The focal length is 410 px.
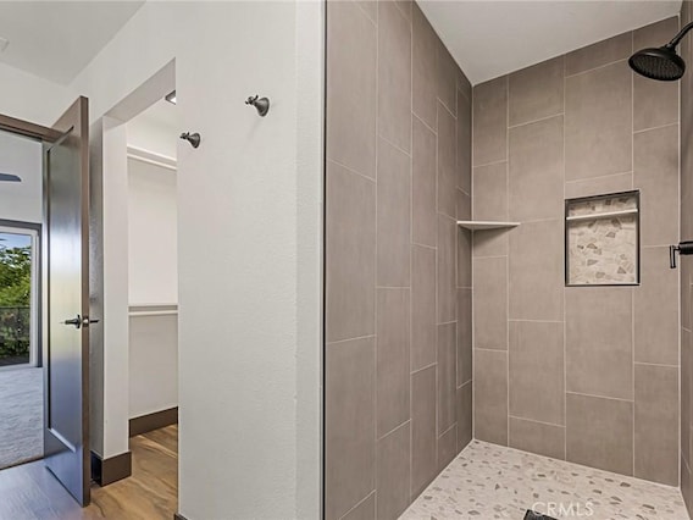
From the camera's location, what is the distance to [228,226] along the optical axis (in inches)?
57.4

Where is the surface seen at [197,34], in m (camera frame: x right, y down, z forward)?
(-0.60, -0.91, 1.63)

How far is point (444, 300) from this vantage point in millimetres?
2159

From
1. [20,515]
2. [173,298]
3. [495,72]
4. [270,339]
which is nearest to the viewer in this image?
[270,339]

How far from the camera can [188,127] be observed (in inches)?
65.3

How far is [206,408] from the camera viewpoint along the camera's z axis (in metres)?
1.53

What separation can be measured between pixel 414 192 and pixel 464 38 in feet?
3.12

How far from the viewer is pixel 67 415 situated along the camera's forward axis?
222cm

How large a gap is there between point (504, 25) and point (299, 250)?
1.68 m

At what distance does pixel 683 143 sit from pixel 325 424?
6.44 feet

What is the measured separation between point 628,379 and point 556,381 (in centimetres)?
33

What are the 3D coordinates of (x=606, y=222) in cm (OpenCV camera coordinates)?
(136, -20, 214)

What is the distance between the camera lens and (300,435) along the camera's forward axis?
1235mm

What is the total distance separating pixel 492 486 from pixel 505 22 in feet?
7.38

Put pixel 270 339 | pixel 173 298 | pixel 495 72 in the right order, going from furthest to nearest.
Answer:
1. pixel 173 298
2. pixel 495 72
3. pixel 270 339

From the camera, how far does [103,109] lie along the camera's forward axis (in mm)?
2289

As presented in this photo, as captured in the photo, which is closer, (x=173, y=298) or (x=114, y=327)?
(x=114, y=327)

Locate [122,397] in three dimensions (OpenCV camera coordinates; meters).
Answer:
(-1.31, 0.80, 2.36)

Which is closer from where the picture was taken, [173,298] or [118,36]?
[118,36]

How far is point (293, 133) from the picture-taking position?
1.26 meters

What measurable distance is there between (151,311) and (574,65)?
311 cm

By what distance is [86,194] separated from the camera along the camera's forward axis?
2.11m

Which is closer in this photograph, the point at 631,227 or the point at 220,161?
the point at 220,161
